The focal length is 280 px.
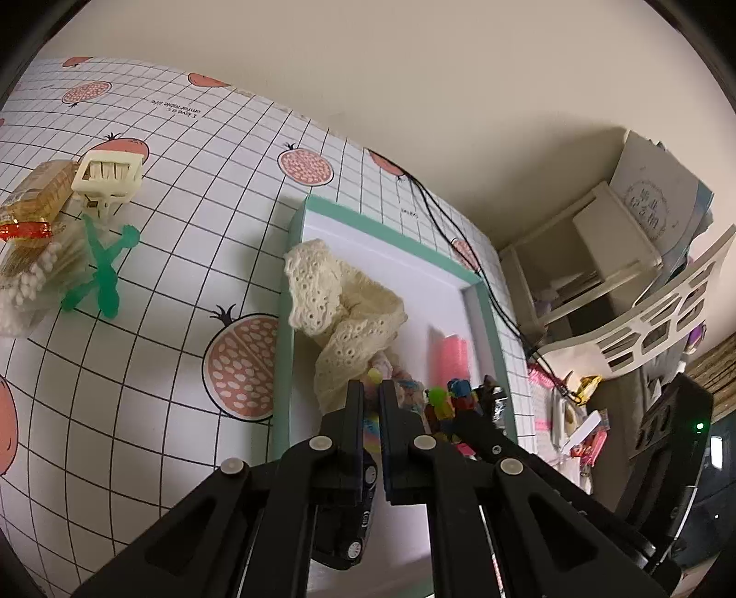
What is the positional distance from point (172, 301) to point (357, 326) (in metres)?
0.111

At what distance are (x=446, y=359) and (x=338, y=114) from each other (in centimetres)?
36.1

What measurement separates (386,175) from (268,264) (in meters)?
0.249

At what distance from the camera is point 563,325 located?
0.619 meters

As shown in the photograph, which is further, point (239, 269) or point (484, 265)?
point (484, 265)

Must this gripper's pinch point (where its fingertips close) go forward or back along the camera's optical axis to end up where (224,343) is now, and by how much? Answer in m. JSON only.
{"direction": "forward", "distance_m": 0.020}

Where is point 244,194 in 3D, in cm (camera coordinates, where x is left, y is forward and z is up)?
(10.0, 20.1, 10.0)

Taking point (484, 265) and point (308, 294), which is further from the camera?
point (484, 265)

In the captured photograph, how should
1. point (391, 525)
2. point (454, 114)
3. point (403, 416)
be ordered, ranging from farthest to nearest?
point (454, 114), point (391, 525), point (403, 416)

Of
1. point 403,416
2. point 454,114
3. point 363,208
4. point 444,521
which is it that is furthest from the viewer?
point 454,114

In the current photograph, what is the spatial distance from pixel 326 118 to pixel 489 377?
0.381 meters

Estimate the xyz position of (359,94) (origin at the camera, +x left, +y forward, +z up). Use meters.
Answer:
(0.010, 0.314, 0.319)

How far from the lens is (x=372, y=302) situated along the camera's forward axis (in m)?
0.169

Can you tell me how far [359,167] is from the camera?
0.324 metres

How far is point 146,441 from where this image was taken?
0.101m

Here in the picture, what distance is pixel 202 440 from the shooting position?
0.120 meters

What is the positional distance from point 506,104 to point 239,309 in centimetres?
46.6

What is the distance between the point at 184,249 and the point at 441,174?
426 mm

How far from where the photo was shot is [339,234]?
23.7 cm

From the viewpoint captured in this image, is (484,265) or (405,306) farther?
(484,265)

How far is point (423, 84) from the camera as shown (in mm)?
301

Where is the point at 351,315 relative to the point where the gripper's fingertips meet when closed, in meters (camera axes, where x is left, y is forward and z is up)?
(0.008, 0.025, 0.035)

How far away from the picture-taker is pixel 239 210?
19.3cm

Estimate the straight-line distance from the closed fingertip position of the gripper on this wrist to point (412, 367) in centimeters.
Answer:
10.7

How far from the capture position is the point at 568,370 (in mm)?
456

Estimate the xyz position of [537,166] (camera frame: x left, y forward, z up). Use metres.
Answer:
(-0.314, 0.398, 0.277)

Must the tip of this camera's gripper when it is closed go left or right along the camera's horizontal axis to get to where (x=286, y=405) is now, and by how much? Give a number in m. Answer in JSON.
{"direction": "left", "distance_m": 0.039}
